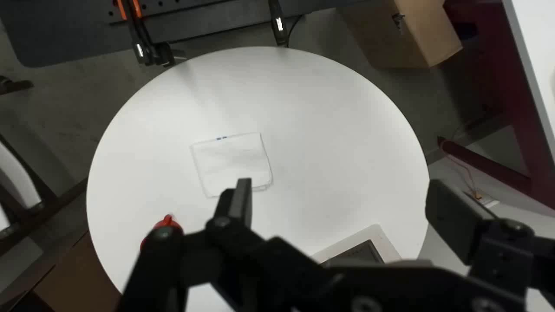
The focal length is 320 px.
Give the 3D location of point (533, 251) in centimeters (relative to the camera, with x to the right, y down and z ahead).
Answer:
(8.8, 3.3, 11.0)

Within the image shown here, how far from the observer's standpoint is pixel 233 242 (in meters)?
0.105

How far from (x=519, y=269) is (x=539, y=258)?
3.4 centimetres

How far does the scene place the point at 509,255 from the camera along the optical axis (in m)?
0.092

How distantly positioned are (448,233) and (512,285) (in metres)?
0.059

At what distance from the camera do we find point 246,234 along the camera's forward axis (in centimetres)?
11.0

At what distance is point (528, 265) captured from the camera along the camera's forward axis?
3.43 inches

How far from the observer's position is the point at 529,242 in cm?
11.2

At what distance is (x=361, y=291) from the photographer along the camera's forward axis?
79mm

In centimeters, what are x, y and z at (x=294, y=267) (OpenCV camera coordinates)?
(0.4, 3.0, 8.8)

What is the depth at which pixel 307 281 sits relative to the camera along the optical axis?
8.2cm

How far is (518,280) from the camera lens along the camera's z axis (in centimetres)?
8.4

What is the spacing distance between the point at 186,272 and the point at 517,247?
0.355 ft

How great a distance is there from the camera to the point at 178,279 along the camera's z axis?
9.2cm

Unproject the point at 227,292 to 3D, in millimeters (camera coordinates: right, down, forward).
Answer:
(-18, 47, 112)
